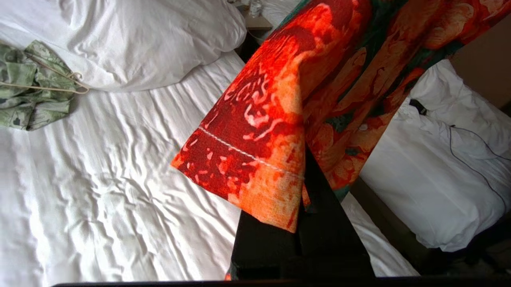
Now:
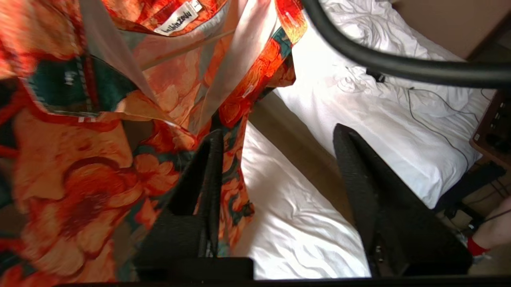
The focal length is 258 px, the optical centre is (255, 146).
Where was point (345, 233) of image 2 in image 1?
[388, 251]
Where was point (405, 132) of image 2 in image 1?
[443, 166]
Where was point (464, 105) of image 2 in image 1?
[504, 152]
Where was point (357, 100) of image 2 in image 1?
[399, 128]
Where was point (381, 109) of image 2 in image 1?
[421, 140]
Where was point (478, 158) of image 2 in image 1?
out of view
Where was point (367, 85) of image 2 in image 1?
[409, 115]
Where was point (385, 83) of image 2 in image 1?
[427, 117]
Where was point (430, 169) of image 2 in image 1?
[468, 206]
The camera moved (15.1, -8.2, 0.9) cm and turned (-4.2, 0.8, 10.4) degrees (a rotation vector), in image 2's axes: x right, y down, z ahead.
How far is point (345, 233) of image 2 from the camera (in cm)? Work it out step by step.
In image 1: (388, 251)
Lens distortion: small
Without the rotation = (388, 251) rotated by (4.2, -0.8, -10.4) degrees = (395, 205)
Parallax in x = 395 − 345 = 50 px
Pixels from centre = 395 − 255 = 140 px
Depth = (focal length × move right − pixels from centre × move ahead) / parallax = (258 × 15.1 − 140 × 0.9) / 50 = (3895.8 − 126) / 50 = 3769.8 / 50 = 75.4 cm
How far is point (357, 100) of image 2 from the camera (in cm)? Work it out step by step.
In image 1: (399, 128)
Lens distortion: small
Without the rotation = (399, 128) rotated by (4.2, -0.8, -10.4) degrees = (389, 84)
Parallax in x = 389 − 357 = 32 px
Pixels from centre = 389 − 255 = 134 px
Depth = (focal length × move right − pixels from centre × move ahead) / parallax = (258 × 15.1 − 134 × 0.9) / 32 = (3895.8 − 120.6) / 32 = 3775.2 / 32 = 118.0 cm
